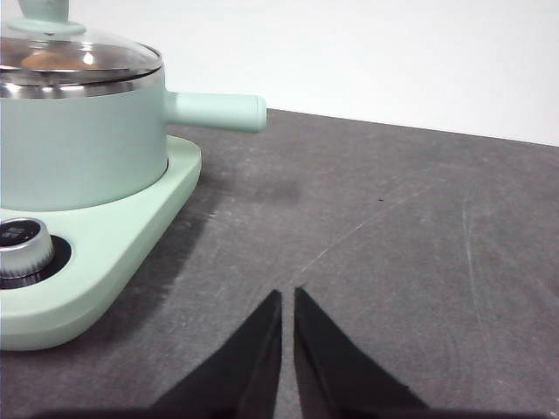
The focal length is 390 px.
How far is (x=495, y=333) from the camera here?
297mm

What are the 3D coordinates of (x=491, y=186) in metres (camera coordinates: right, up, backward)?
(0.269, 0.029, -0.519)

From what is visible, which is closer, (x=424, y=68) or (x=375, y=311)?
(x=375, y=311)

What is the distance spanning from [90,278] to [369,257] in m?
0.233

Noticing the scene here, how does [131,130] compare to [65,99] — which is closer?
[65,99]

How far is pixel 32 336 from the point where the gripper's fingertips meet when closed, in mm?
164

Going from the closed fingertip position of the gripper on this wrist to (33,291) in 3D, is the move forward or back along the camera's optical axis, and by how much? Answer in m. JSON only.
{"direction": "forward", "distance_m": 0.089}

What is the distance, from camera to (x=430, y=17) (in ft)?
2.027

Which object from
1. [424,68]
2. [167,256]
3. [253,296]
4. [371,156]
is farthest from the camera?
[424,68]

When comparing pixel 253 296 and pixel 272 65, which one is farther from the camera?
pixel 272 65

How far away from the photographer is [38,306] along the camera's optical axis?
8.10 inches

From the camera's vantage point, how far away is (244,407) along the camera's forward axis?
0.069m

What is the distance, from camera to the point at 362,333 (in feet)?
0.932

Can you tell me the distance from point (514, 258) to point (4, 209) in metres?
0.431

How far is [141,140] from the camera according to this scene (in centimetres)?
29.6

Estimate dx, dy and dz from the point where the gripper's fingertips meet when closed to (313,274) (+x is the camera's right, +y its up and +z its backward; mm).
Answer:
(22, -27, -211)

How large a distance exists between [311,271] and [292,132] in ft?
1.096

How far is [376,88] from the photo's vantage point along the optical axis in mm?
680

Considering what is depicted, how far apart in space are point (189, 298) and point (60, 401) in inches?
3.98

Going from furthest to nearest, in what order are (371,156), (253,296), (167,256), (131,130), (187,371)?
(371,156) → (167,256) → (253,296) → (131,130) → (187,371)

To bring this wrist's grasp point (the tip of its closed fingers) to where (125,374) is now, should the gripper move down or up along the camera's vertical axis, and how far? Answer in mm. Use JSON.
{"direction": "down", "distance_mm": 70}

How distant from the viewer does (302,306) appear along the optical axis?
10.6 cm

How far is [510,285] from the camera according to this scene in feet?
1.133

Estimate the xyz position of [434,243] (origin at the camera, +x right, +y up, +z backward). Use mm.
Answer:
(146, -36, -390)

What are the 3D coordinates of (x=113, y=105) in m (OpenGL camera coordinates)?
(-0.116, 0.069, -0.265)

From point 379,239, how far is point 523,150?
419 mm

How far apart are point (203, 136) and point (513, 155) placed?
48.3cm
